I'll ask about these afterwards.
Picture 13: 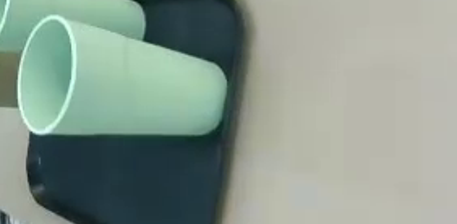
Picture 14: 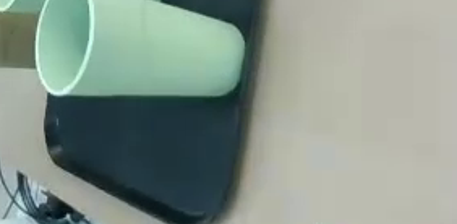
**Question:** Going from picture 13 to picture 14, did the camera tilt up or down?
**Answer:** Down

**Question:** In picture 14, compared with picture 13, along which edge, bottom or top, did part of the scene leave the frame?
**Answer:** Top

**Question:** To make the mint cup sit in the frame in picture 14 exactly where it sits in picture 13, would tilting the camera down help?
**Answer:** No

